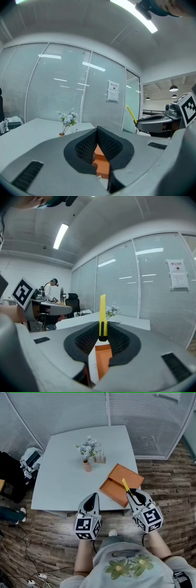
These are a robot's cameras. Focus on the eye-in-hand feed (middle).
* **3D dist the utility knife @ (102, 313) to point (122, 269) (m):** 1.21
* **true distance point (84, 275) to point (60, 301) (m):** 1.89
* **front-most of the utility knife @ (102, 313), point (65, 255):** utility knife @ (102, 313)
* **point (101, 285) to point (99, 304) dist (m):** 0.50
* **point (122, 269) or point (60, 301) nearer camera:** point (122, 269)
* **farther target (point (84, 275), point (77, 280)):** point (77, 280)
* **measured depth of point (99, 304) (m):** 1.51
